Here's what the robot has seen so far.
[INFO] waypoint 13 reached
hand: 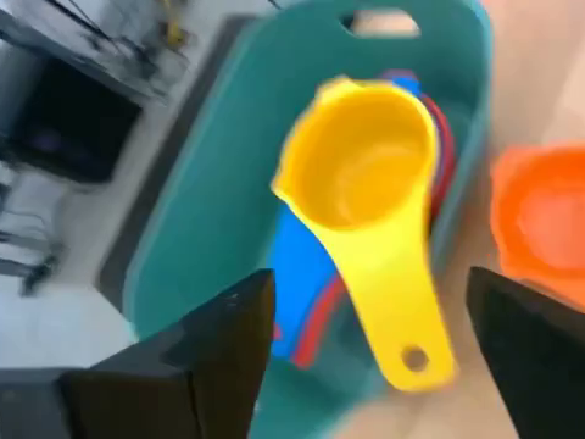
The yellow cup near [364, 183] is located 9.9 centimetres from the end effector's fingertips.
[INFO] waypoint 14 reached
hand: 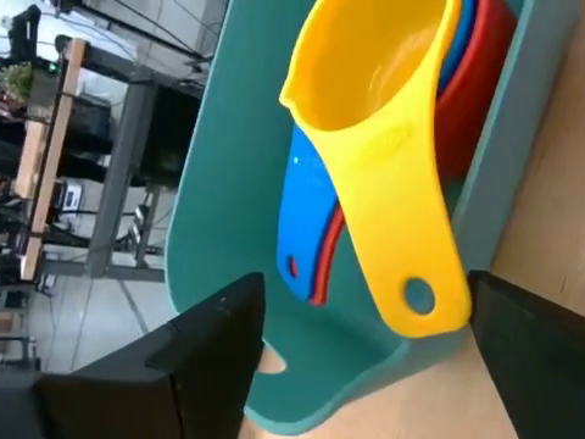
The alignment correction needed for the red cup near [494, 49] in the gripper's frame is 3.9 centimetres to the right and 6.5 centimetres up.
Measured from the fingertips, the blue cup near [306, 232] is 5.7 centimetres away.
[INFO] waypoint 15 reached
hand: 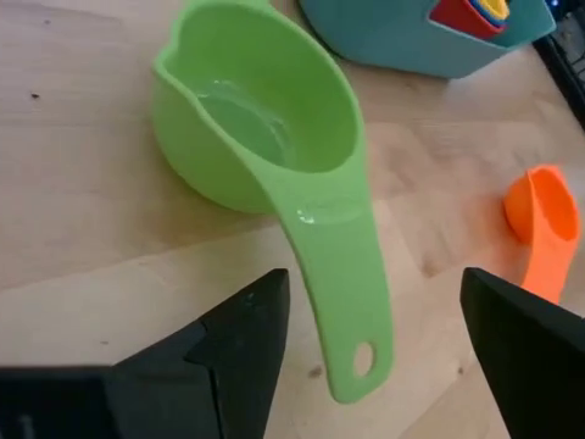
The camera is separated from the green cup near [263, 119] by 16.3 centimetres.
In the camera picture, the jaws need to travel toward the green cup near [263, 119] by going up.
